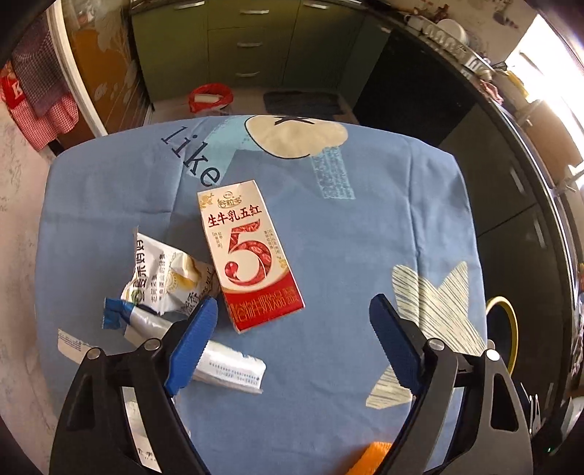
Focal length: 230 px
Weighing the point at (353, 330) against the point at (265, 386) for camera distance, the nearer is the point at (265, 386).
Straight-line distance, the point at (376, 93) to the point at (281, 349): 130 cm.
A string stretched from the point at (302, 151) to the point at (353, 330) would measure 19 cm.
